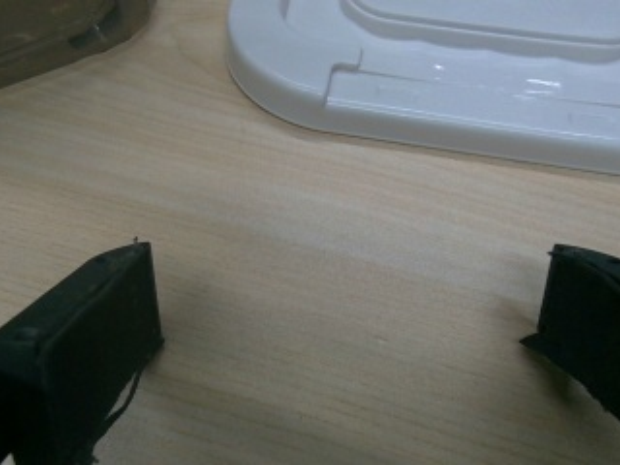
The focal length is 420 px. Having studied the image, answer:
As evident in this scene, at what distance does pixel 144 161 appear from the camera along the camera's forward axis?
121mm

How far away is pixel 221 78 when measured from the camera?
13.7cm

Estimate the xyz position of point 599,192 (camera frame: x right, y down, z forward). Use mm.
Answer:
(80, -11, 116)

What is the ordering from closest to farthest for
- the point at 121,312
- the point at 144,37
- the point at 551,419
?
the point at 121,312
the point at 551,419
the point at 144,37

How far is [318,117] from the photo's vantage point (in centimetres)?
12.1

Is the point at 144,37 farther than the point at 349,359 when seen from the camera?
Yes

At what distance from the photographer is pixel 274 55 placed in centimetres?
12.3

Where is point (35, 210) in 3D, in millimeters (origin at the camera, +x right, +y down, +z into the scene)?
(-75, -6, 114)

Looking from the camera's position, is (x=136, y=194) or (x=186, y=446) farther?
(x=136, y=194)

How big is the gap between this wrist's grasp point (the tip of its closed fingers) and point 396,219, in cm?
1.7

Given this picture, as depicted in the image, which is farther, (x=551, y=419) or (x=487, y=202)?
(x=487, y=202)

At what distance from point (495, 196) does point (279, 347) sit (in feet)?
0.23

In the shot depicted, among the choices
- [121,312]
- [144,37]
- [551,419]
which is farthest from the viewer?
[144,37]

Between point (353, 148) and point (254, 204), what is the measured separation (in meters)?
0.03

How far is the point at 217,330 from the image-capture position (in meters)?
0.10

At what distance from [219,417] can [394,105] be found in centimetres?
9.0

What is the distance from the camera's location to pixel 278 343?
0.10 metres

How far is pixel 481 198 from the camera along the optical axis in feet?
0.38

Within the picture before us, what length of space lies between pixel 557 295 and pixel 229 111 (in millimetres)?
101

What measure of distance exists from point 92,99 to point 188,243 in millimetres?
63

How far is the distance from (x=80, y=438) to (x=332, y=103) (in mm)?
96

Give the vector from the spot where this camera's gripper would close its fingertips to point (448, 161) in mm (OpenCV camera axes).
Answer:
(31, -27, 9)

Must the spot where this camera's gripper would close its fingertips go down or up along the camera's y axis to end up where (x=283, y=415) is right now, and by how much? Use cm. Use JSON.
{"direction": "down", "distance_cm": 3.3}

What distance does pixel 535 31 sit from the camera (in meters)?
0.13

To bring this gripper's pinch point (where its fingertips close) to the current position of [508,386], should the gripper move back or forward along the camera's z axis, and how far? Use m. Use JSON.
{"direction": "back", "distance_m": 0.020}

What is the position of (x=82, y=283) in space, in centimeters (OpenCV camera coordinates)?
(-3.6, 0.8, 6.6)

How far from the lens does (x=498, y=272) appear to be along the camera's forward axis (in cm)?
10.5
